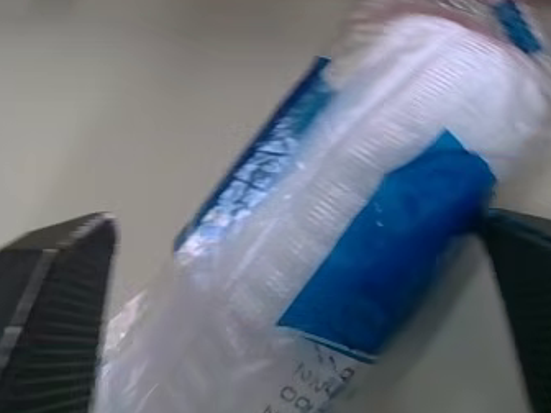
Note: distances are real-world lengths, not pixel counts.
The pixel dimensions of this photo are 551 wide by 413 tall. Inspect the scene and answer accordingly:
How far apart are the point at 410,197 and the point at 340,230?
12 millimetres

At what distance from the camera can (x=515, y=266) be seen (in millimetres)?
91

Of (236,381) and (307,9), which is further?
(307,9)

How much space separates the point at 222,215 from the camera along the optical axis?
10.5 centimetres

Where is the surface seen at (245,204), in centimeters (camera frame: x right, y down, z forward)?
(-0.5, 0.0, 10.4)

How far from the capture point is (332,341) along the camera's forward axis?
100 mm

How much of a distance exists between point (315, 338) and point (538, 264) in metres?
0.034

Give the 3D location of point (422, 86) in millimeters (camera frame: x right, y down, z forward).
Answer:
(23, -19, 101)

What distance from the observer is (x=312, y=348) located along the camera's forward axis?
101mm

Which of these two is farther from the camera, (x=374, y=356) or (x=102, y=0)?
(x=102, y=0)

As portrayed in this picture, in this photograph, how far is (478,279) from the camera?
0.108 meters

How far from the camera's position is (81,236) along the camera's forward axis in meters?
0.086

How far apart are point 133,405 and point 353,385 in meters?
0.038

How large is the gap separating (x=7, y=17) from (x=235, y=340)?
0.124 metres

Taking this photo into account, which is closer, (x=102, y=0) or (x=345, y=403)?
(x=345, y=403)

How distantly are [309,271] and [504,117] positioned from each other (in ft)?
0.129

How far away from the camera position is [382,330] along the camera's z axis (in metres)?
0.101

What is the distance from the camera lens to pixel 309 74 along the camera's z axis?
0.372ft

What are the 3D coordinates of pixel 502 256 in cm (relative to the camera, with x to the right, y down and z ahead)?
(3.3, 0.7, 9.5)

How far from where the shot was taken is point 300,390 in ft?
0.338

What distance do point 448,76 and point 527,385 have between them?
47 mm
